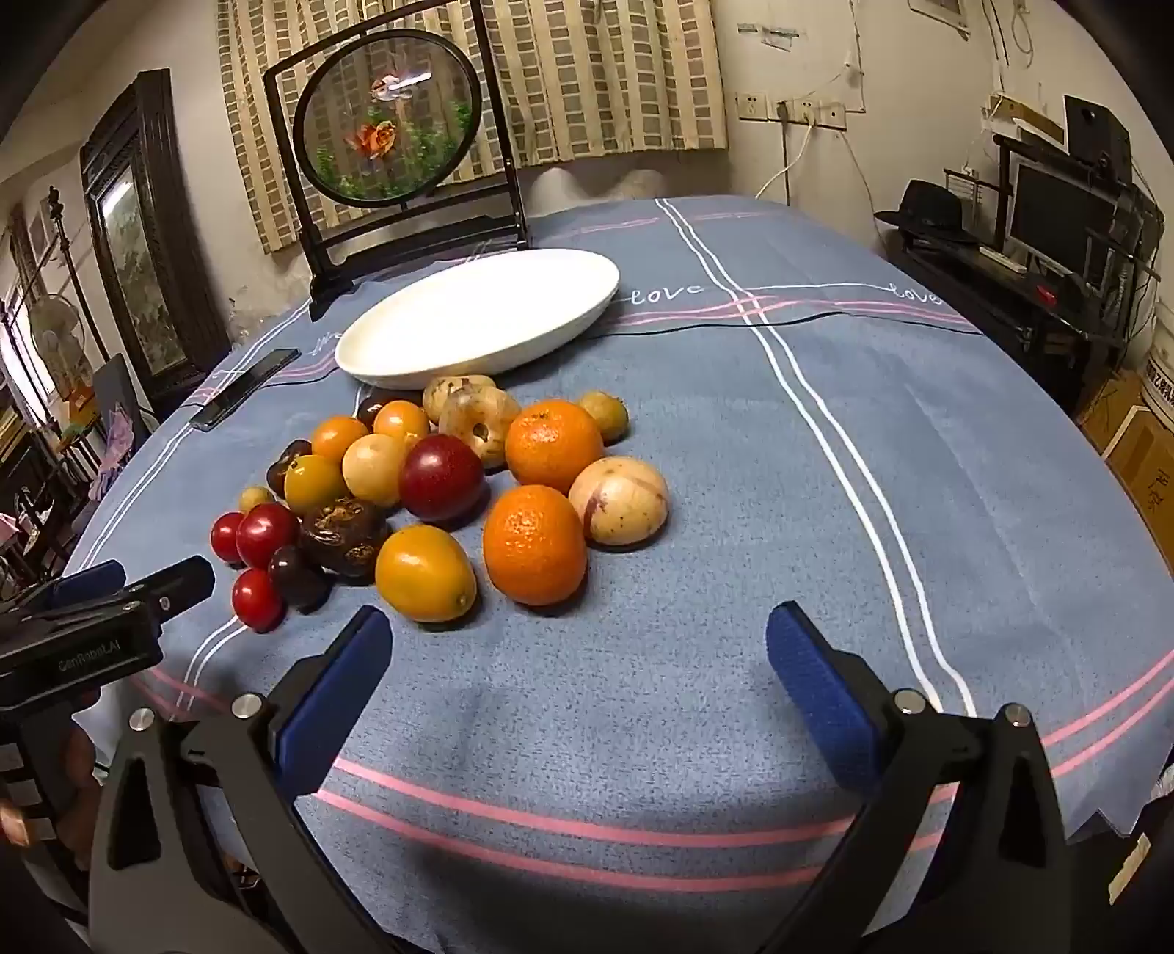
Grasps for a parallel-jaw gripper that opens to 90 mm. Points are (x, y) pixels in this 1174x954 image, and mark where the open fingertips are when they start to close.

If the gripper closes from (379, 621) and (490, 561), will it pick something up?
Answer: No

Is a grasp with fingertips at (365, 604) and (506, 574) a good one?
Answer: No

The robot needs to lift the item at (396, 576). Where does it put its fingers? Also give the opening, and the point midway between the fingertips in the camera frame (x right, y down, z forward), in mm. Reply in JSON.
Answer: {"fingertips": [[402, 654], [459, 537]], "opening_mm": 62, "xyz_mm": [-60, 44, 171]}

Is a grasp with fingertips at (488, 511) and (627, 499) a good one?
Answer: No

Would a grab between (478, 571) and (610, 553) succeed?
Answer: Yes

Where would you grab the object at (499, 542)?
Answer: [[467, 591], [614, 550]]

